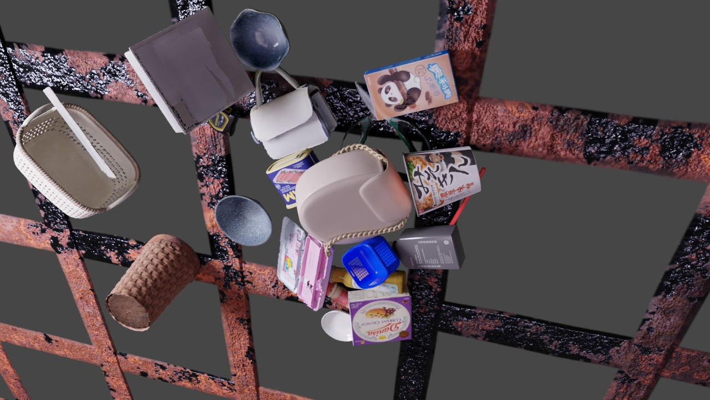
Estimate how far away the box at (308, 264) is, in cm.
118.2
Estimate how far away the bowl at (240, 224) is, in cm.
115.0
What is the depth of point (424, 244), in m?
1.055
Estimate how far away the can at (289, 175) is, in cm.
106.0
